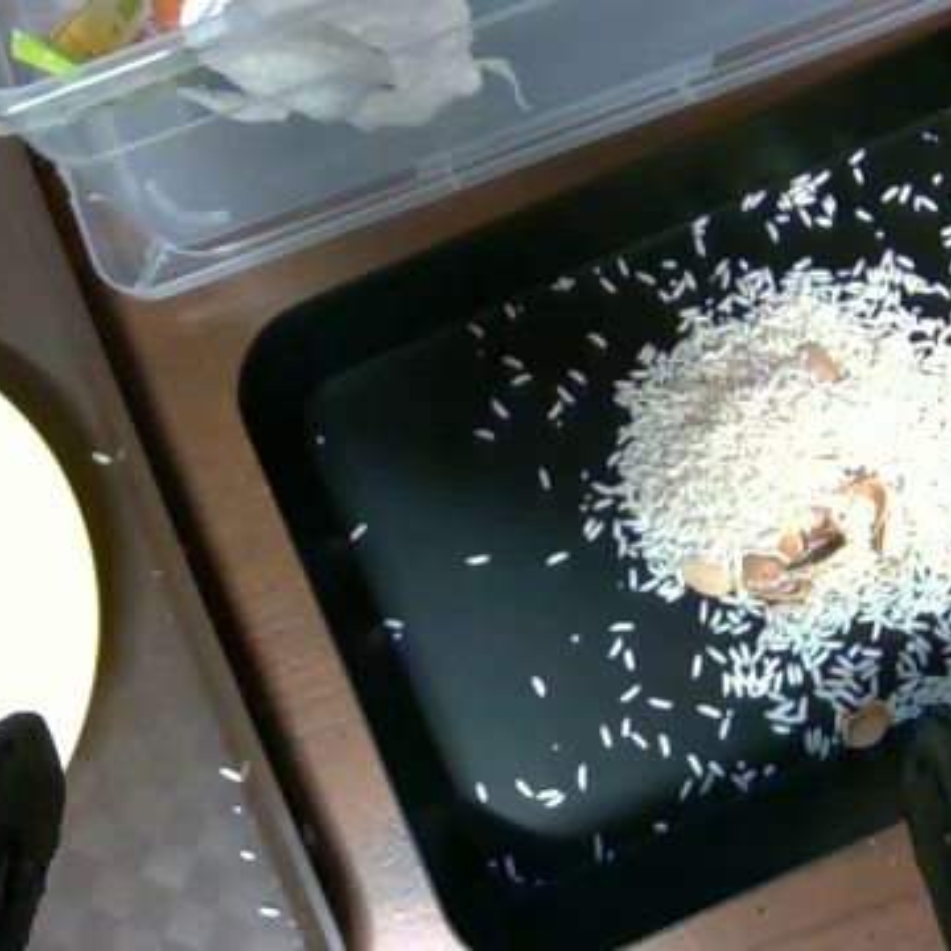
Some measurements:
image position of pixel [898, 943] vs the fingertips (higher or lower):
lower
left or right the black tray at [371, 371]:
left
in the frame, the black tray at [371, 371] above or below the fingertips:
above
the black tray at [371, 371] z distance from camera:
27.4 cm
